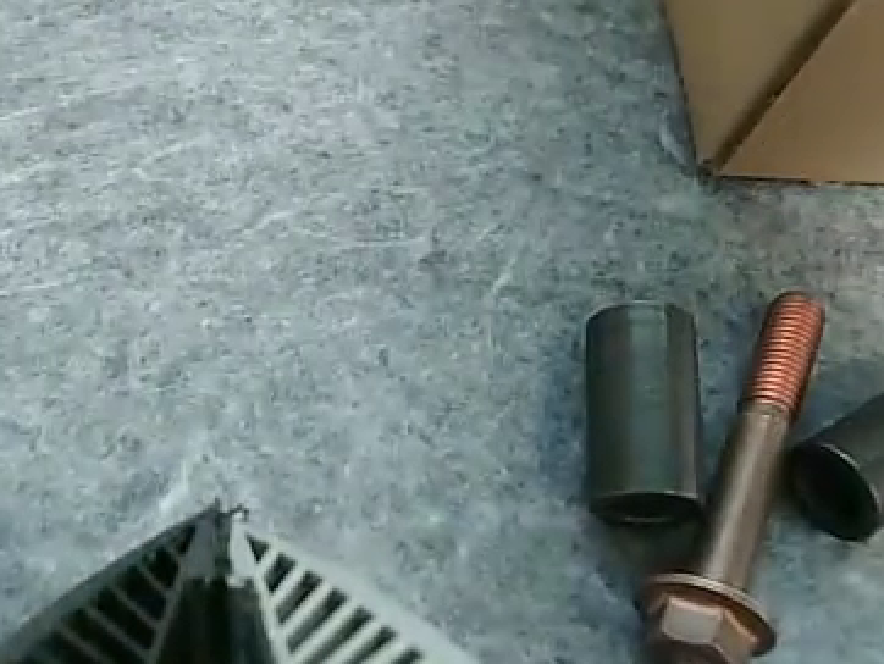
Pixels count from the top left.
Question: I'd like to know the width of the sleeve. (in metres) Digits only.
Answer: 0.017

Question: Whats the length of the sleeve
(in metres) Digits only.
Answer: 0.036

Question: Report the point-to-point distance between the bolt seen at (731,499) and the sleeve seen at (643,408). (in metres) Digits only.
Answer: 0.020

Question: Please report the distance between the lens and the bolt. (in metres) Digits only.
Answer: 0.173

